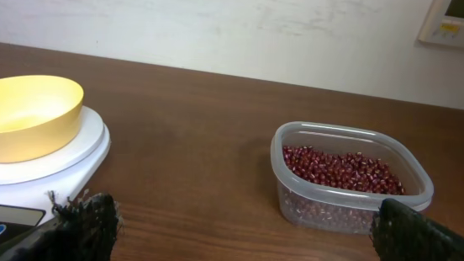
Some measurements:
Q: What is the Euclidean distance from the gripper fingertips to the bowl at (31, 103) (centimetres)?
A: 35.4 centimetres
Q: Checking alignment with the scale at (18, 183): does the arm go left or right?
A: Left
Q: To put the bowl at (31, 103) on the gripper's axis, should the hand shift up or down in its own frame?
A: Down
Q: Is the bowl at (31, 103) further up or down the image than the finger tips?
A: Up
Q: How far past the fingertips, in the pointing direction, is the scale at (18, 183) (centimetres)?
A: 13.3 centimetres
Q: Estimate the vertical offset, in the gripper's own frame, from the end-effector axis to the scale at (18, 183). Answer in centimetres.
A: Down 10.0 centimetres
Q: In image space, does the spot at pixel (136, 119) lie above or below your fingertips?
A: Above
